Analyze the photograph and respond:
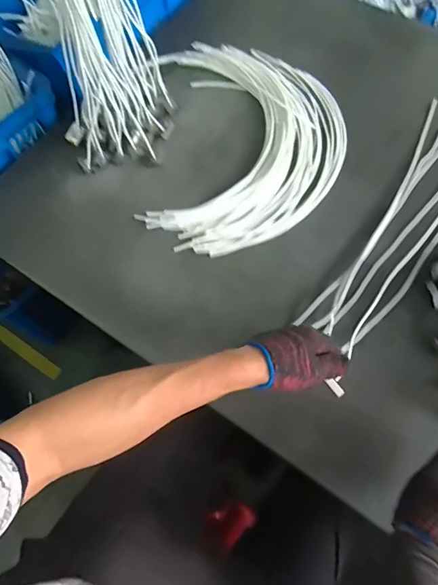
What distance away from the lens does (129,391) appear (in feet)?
1.30

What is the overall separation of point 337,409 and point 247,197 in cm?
41.9

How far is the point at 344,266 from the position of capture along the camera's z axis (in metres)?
0.65

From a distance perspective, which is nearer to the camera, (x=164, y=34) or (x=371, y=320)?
(x=371, y=320)

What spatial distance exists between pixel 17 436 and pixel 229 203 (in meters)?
0.49

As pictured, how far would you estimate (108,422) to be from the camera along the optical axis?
1.248ft

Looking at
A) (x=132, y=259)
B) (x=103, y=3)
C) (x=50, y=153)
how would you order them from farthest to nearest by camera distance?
(x=50, y=153), (x=132, y=259), (x=103, y=3)

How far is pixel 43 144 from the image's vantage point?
0.78 meters

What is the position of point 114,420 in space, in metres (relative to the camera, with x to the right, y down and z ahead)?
(-0.103, 0.127, 0.383)

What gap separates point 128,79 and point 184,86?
166mm

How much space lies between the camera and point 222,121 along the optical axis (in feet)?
2.52

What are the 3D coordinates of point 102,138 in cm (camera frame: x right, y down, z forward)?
(-22.5, -29.5, 74.1)

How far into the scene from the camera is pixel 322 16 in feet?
2.98

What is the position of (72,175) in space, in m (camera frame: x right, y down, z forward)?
(-0.281, -0.225, 0.740)

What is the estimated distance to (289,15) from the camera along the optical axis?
0.92 metres

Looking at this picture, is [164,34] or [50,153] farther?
[164,34]

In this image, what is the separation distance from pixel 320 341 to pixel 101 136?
0.56m

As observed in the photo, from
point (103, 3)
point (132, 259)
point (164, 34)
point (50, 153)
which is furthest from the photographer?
point (164, 34)

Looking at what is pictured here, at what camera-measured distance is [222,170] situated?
0.74 metres

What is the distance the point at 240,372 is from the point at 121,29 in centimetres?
56.7

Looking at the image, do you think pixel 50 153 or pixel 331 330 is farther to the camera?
pixel 50 153

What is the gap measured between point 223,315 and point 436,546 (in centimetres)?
38.1

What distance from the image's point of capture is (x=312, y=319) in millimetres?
615
